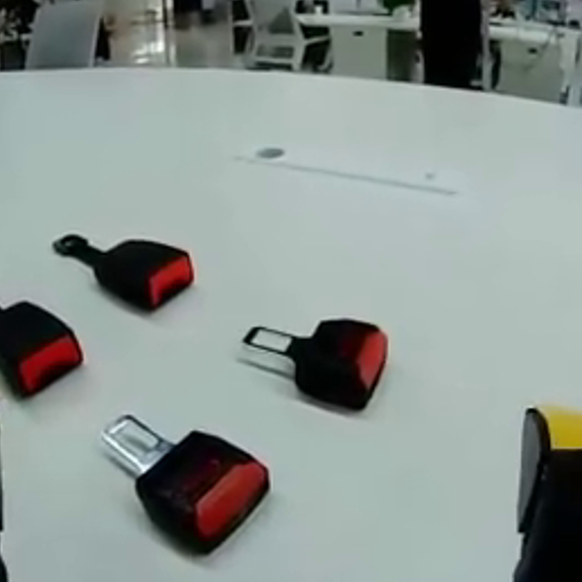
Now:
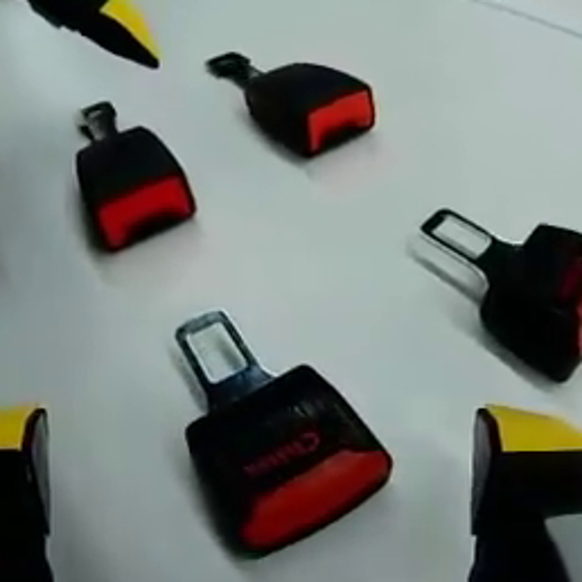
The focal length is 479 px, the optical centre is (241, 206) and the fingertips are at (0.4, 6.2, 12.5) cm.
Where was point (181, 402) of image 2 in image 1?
[118, 476]
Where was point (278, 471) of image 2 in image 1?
[203, 484]
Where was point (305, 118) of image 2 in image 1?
[147, 281]
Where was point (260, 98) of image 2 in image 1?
[108, 271]
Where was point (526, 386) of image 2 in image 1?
[339, 418]
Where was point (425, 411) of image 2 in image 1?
[277, 445]
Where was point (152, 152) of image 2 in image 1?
[42, 319]
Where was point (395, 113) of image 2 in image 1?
[207, 268]
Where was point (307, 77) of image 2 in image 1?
[141, 251]
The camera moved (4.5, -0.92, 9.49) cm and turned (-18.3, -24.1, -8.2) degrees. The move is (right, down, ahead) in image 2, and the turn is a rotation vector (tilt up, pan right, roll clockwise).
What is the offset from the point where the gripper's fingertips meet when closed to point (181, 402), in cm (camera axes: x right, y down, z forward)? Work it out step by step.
In image 1: (118, 476)
Lens distortion: too large to triangulate
Depth by eye ≈ 16.6 cm
Right of the camera ≈ -2.2 cm
Down from the camera ≈ 7.3 cm
Offset = (right, down, depth) - fingertips = (-2.2, 7.3, 16.6) - (0.4, 6.2, 12.5) = (-2.6, 1.1, 4.1) cm
Between the fingers? no
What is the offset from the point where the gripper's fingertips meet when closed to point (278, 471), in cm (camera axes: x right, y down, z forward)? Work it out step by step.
In image 1: (203, 484)
Lens distortion: too large to triangulate
Depth by eye ≈ 11.6 cm
Right of the camera ≈ 1.0 cm
Down from the camera ≈ 7.2 cm
Offset = (right, down, depth) - fingertips = (1.0, 7.2, 11.6) - (0.4, 6.2, 12.5) = (0.6, 1.0, -0.9) cm
Between the fingers? maybe
